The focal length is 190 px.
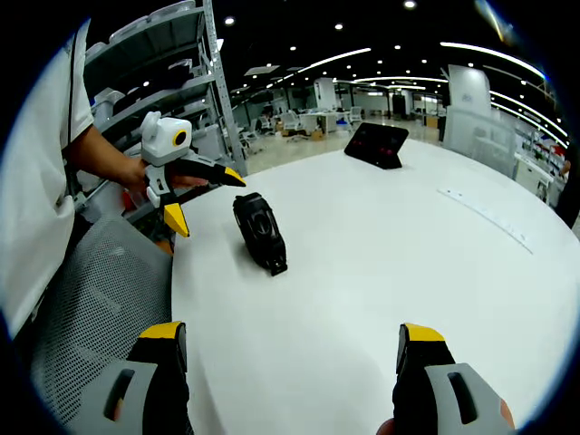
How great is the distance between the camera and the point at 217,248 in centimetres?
30.2

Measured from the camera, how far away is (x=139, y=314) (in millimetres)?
186

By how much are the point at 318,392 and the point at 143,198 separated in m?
1.306

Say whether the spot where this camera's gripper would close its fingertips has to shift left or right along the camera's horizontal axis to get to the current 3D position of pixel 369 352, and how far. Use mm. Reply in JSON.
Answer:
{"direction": "right", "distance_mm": 68}

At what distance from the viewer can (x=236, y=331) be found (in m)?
0.182

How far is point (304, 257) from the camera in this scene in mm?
257

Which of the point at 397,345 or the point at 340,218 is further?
the point at 340,218

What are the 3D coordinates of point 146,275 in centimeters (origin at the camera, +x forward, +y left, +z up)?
(24.7, 24.4, -7.7)

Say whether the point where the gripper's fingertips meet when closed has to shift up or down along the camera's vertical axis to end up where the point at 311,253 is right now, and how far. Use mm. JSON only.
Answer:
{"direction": "up", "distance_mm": 30}

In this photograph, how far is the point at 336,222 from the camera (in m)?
0.305

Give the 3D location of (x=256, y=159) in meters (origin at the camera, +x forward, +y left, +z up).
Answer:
(3.171, 0.620, 1.232)

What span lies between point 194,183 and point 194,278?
0.164m

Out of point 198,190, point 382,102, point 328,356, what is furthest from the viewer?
point 382,102

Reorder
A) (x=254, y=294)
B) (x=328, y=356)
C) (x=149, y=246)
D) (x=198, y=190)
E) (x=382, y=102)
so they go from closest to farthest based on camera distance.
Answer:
1. (x=328, y=356)
2. (x=254, y=294)
3. (x=149, y=246)
4. (x=198, y=190)
5. (x=382, y=102)

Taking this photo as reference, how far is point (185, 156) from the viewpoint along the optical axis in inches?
10.57

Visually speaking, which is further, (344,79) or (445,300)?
(344,79)

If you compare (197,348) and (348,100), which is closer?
(197,348)

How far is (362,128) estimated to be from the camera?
1.938 feet

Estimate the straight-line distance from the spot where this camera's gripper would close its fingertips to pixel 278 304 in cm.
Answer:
8.5

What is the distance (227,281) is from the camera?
0.243m

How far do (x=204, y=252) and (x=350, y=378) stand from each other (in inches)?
11.10

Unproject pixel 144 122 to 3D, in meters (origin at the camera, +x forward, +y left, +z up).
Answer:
(0.181, 0.212, 0.154)

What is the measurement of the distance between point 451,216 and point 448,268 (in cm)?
14.0

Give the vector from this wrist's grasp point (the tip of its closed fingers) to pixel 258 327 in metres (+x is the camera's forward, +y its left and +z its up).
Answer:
(0.059, 0.040, -0.042)

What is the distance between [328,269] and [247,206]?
0.430 ft

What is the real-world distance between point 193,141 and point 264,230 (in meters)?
1.185

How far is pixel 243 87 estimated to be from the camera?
14.887 ft
